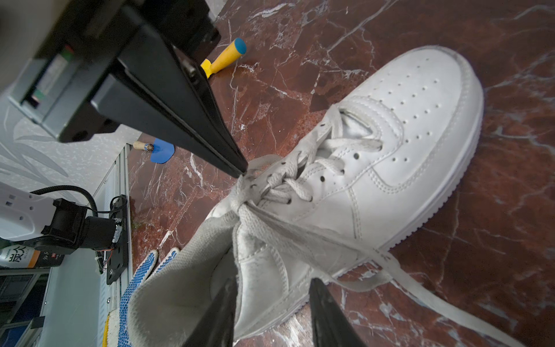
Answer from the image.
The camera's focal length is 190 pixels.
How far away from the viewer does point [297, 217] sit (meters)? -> Maybe 0.118 m.
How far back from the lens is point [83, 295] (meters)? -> Roughly 0.484 m from the viewpoint.
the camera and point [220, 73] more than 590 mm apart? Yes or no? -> no
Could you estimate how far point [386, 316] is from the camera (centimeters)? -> The camera is 14.6 cm from point [386, 316].
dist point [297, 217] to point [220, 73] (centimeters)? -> About 38.6 cm apart.
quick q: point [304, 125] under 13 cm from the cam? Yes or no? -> no
